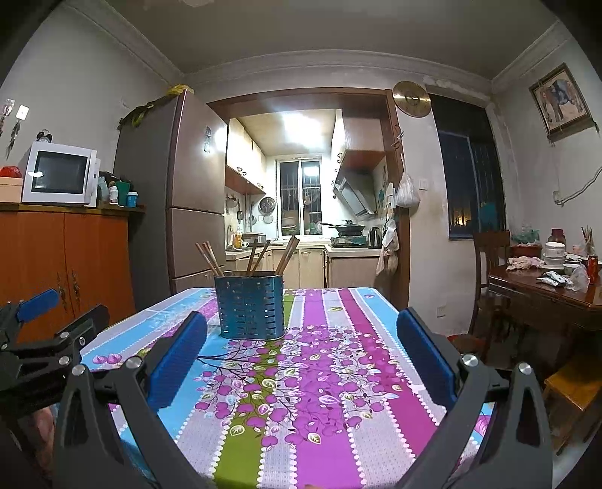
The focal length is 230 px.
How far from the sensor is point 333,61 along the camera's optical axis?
4.903ft

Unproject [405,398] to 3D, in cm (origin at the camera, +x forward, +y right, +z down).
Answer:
(24.7, 14.3, 20.6)

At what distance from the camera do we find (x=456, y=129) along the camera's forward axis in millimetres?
1552

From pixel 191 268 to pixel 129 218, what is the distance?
494 mm

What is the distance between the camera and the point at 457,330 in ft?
5.176

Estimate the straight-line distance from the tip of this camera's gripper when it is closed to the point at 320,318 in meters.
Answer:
0.485

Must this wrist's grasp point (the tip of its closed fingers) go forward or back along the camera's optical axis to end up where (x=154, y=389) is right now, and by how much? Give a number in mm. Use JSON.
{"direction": "back", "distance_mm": 74}

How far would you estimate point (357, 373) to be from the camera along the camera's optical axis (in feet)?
1.069

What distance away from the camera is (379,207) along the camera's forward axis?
2.287 m

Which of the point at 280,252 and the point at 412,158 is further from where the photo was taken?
the point at 280,252

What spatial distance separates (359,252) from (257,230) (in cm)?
233.6

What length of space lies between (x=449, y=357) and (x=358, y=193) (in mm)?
2560

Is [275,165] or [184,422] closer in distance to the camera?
[184,422]

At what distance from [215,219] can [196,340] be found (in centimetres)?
143.6

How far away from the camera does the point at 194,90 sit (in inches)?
63.83

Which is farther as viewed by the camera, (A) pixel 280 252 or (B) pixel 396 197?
(A) pixel 280 252

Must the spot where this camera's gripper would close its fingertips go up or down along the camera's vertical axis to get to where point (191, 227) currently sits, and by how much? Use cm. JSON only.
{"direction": "up", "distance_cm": 15.3}

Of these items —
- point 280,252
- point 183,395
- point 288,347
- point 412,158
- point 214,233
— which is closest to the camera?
point 183,395

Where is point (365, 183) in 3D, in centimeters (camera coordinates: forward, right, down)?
(247.0, 71.6, -73.8)

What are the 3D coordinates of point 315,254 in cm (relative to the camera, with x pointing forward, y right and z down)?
(336.2, 18.5, 8.2)

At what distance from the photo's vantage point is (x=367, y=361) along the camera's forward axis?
1.185ft

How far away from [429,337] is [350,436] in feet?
0.688

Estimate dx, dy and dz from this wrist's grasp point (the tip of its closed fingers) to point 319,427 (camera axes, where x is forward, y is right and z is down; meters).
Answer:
(0.086, 0.019, 0.176)

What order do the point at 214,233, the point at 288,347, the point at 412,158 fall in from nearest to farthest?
the point at 288,347 → the point at 214,233 → the point at 412,158

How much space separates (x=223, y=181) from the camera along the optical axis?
4.953 feet

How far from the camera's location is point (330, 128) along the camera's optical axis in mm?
2762

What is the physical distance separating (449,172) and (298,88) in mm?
1420
